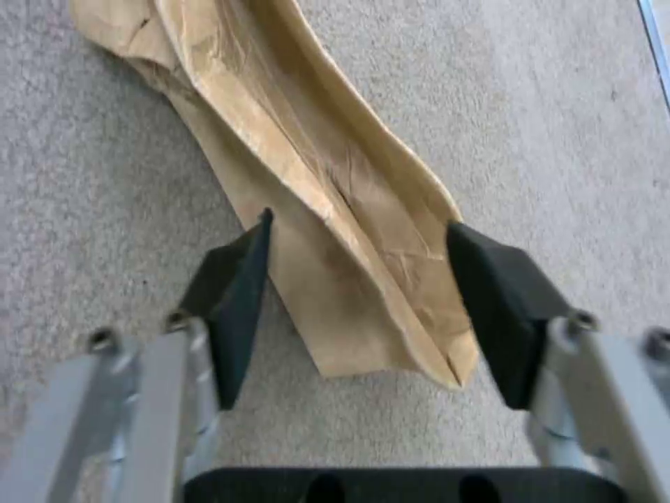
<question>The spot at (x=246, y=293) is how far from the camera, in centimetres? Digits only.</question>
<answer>9.2</answer>
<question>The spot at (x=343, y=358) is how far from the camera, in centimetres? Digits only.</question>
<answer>15.0</answer>
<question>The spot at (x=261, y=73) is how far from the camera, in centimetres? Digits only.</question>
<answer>13.5</answer>
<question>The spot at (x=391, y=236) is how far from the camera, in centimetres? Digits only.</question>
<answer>14.5</answer>
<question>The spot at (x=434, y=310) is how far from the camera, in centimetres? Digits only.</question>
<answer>14.5</answer>
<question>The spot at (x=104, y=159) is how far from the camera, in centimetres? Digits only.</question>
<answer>12.6</answer>
